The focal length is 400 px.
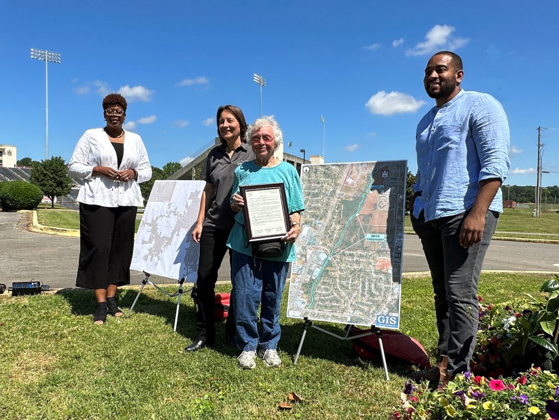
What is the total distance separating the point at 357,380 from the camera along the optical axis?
10.1 ft

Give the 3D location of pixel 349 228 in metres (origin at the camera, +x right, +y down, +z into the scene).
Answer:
(0.60, 0.16, 3.42)

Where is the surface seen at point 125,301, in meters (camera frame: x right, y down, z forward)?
(-2.05, 1.22, 5.31)

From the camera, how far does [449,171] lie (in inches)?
107

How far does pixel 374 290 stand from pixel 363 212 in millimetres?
656

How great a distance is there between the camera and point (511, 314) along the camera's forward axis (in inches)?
124

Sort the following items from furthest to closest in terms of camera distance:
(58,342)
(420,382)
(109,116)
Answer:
(109,116) → (58,342) → (420,382)

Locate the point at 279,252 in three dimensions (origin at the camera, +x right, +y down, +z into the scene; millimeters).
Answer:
(0, 341, 3238)

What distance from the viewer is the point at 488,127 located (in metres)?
2.57

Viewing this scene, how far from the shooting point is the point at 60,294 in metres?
5.38

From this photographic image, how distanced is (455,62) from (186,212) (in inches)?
122

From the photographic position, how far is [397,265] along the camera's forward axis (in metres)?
3.22

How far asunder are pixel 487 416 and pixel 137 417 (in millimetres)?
1973

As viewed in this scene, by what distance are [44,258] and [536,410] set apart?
9.57 m

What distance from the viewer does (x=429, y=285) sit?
22.0ft

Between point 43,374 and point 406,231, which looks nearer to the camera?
point 43,374

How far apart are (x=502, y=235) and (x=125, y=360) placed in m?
20.0

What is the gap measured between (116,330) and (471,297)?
3.30 metres

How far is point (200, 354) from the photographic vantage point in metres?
3.52

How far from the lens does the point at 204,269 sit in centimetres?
379

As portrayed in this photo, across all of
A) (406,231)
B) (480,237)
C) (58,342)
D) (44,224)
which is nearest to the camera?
(480,237)

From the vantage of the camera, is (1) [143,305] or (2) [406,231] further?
(2) [406,231]

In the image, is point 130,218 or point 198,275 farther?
point 130,218
